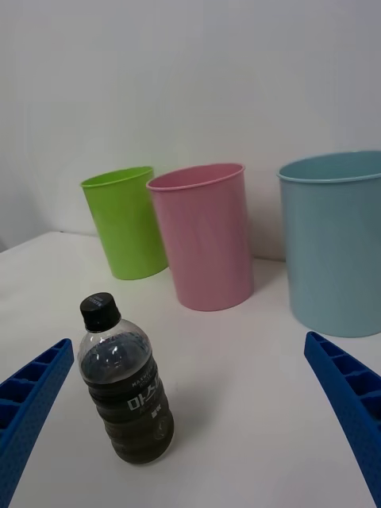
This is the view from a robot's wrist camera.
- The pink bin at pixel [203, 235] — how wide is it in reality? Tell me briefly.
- Best guess: 141mm.
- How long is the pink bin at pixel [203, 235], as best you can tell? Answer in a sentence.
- It's 263mm long.
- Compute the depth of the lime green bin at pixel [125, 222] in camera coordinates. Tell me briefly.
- 637mm or so.
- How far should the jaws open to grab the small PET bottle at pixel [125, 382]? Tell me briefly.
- roughly 65mm
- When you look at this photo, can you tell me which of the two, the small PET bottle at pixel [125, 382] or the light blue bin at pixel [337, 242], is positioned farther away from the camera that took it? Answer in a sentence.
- My answer is the light blue bin.
